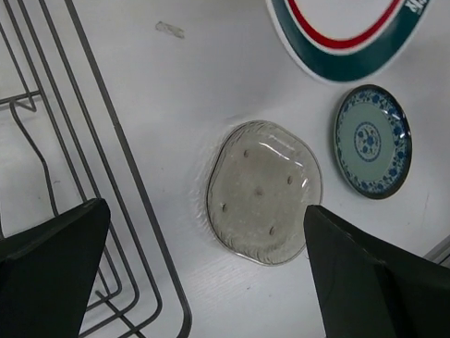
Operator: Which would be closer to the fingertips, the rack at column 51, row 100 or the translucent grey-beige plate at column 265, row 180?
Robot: the rack
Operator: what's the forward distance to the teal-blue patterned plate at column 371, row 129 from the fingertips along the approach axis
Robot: roughly 27.2 centimeters
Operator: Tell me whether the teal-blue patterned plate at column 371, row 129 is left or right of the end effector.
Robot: right
